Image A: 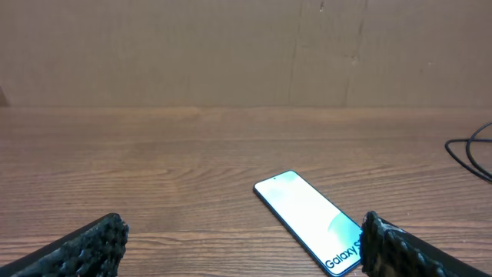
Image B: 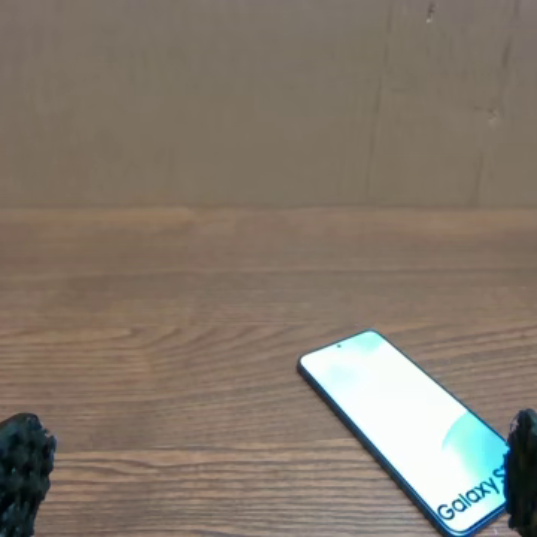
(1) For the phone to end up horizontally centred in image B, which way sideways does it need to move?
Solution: left
